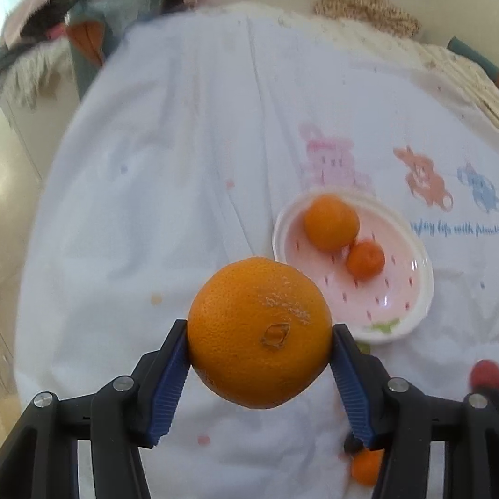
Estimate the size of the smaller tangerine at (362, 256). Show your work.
Physical size: about 4.2 cm
Endpoints: (356, 242), (373, 277)
Size in pixels = sqrt((373 - 356)^2 + (277 - 242)^2) = 39 px
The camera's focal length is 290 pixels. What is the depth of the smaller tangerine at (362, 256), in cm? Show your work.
Depth = focal length * physical size / size in pixels = 290 * 4.2 / 39 = 31.2 cm
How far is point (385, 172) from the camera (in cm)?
41.0
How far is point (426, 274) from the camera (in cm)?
30.6
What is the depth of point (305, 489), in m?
0.180
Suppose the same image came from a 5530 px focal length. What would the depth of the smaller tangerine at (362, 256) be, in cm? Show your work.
Depth = focal length * physical size / size in pixels = 5530 * 4.2 / 39 = 595.5 cm
